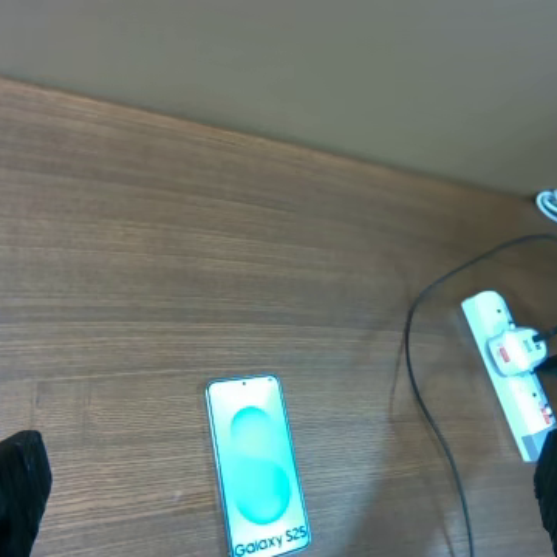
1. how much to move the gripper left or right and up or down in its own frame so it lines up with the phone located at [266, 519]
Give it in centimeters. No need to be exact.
2cm to the left / 28cm down
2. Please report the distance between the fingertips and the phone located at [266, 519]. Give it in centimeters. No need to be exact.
35cm
